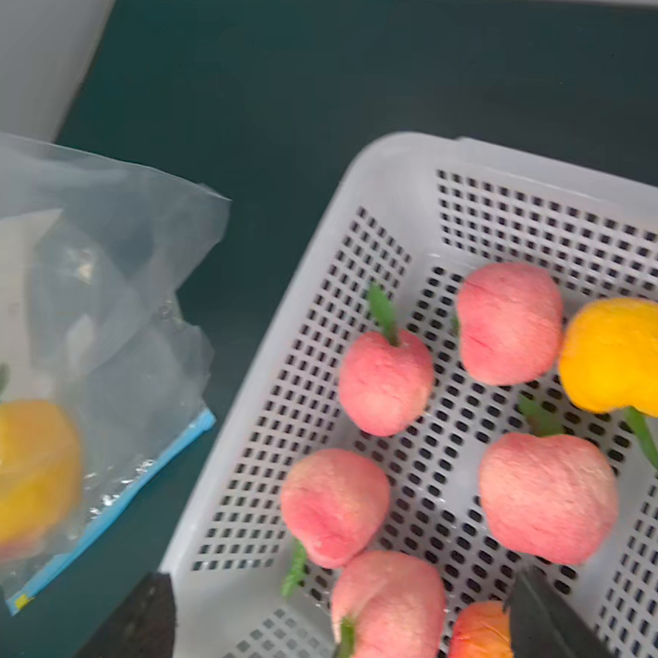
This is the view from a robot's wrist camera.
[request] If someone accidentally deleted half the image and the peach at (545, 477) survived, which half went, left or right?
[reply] left
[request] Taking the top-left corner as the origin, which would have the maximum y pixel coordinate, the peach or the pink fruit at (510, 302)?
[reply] the peach
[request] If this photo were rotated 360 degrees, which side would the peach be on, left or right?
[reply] right
